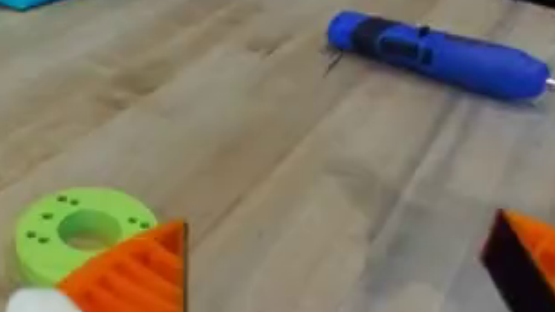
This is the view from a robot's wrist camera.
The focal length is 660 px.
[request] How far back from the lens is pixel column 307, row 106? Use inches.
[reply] 23 in
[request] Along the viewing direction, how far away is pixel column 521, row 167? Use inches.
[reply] 22 in
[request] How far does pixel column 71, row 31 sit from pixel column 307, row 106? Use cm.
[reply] 25 cm
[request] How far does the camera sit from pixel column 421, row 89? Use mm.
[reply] 655 mm
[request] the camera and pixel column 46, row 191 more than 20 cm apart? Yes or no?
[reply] yes
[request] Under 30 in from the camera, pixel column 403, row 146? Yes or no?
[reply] yes
